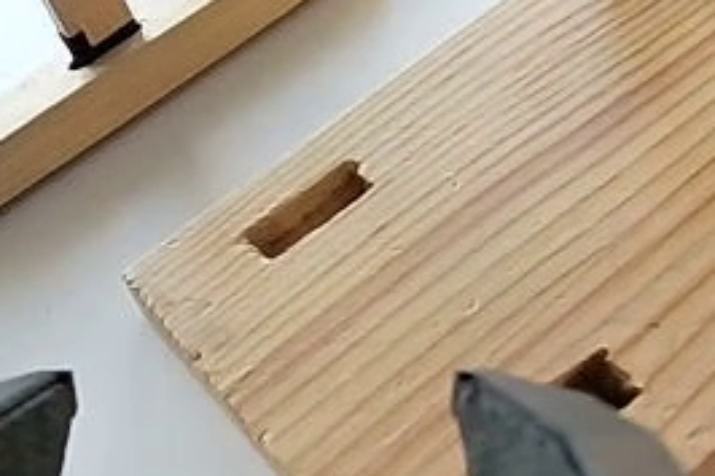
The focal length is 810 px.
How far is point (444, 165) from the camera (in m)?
0.205
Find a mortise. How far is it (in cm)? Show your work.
Location: (345, 186)
Opposite edges: (256, 246), (362, 172)
Size in the image = sqrt((362 - 256)^2 + (246 - 172)^2) = 129 px
True size ≈ 3.5 cm
Distance from the camera = focal length * true size / size in the image = 810 * 3.5 / 129 = 22.0 cm
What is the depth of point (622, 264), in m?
0.175
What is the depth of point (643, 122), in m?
0.194
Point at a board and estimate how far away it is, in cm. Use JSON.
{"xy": [673, 189], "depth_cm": 18.1}
